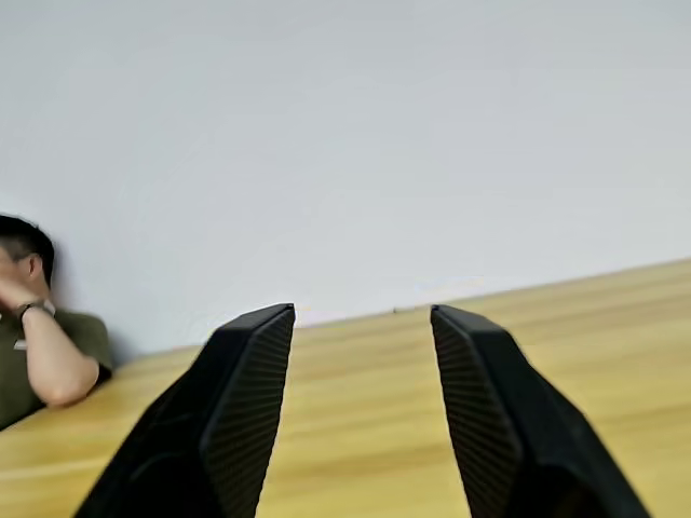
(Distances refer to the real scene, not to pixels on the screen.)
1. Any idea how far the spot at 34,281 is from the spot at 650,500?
105.6 centimetres.
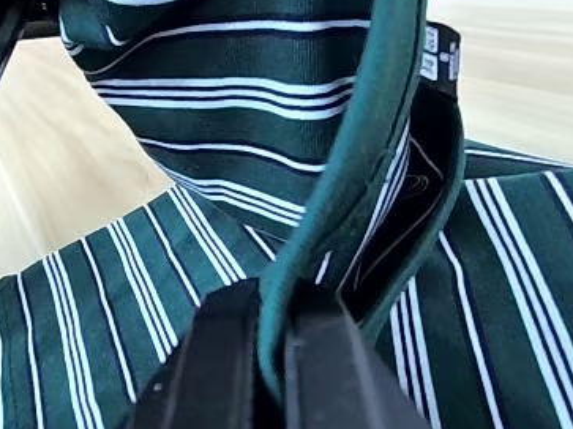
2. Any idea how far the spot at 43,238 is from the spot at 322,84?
22.1 centimetres.
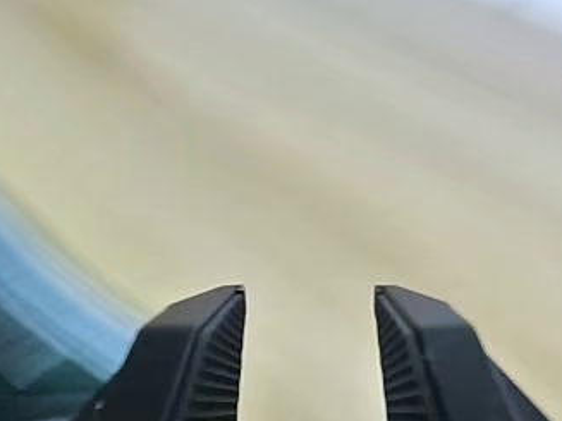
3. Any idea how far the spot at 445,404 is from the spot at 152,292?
14.0 centimetres.
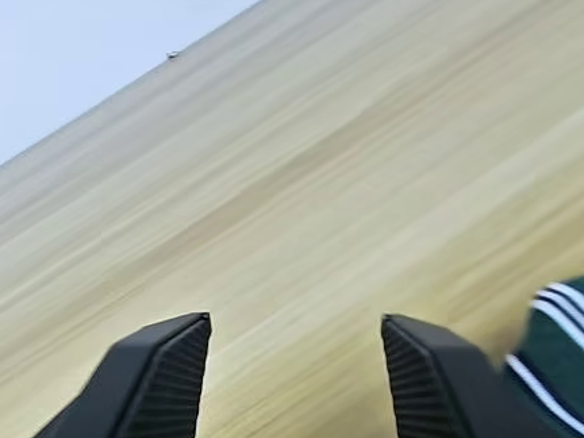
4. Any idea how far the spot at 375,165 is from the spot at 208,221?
12.0 centimetres.
